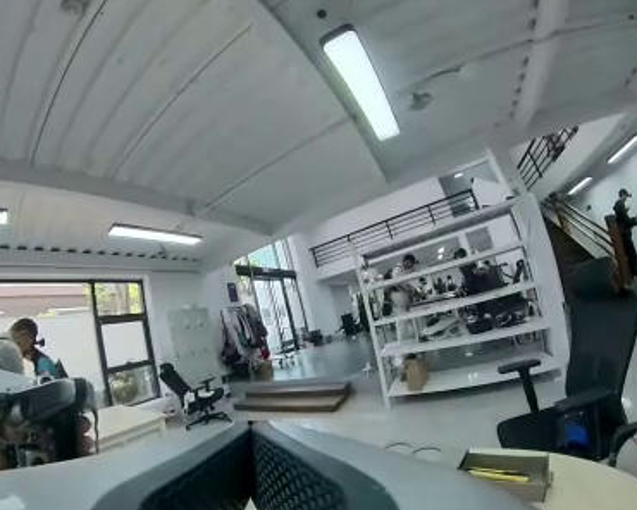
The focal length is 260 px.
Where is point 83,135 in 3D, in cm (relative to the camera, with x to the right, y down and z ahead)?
(-164.9, -98.6, 137.9)

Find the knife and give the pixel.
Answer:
(493, 469)

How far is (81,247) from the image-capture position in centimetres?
272.1

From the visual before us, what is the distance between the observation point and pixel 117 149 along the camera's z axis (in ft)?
5.502

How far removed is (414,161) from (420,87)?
133.5 cm

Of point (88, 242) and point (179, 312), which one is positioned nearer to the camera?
point (88, 242)

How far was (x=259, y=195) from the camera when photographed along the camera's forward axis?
325.6 cm

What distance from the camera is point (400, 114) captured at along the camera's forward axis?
255.3 centimetres

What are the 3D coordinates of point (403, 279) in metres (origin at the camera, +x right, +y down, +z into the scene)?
(0.947, 0.259, 2.921)

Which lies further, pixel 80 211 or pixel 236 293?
pixel 236 293

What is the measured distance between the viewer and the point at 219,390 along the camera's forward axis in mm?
3098

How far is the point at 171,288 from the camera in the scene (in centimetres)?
420.8

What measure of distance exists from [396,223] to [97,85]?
866.1cm

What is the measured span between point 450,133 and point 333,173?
1524 millimetres

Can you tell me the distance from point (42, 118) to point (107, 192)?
940 mm

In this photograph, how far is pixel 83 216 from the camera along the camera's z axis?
2.197 metres

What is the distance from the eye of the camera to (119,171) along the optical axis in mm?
1900

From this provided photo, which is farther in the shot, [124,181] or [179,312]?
[179,312]
